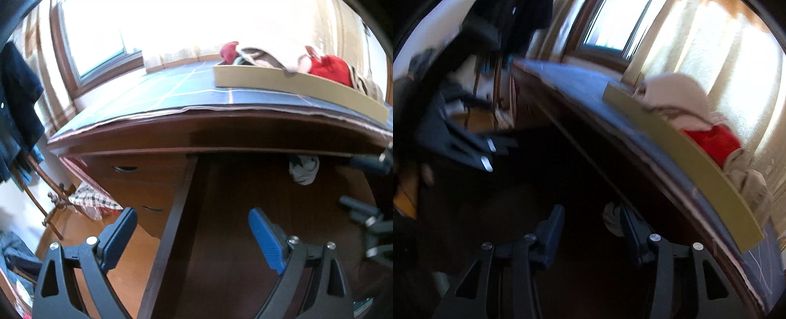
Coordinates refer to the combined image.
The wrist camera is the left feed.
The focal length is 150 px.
Does the worktop @ (171, 98) sit beyond the 20 in mark from the camera?
Answer:
No.
From the camera, how far is the surface at (203, 136)?
Answer:
Around 6.7 in.
Depth estimate for the surface at (101, 204), please.
Answer:
Around 35.1 in.
Determine whether the surface at (158, 141) is positioned farther from the camera than the surface at (121, 182).
Answer:
No.
